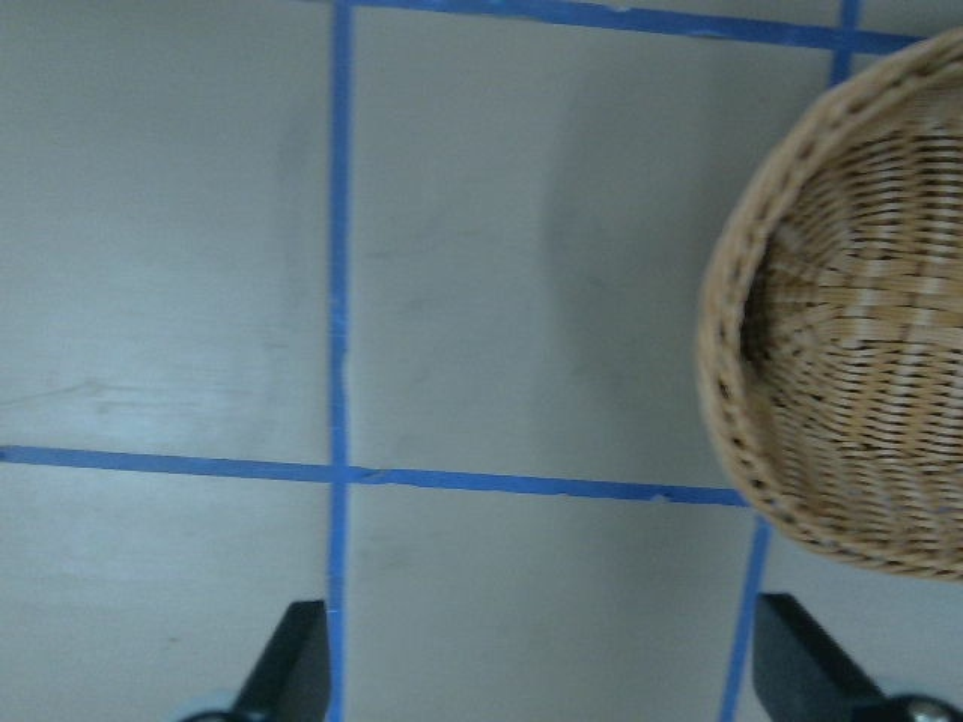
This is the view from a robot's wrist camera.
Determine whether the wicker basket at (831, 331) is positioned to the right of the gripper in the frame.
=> Yes.
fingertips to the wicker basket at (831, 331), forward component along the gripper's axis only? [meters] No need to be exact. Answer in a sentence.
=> To be level with the wicker basket at (831, 331), the gripper must still advance 0.20 m.
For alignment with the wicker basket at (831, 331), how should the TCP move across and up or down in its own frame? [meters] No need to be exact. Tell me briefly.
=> Go 0.16 m right and 0.05 m up.
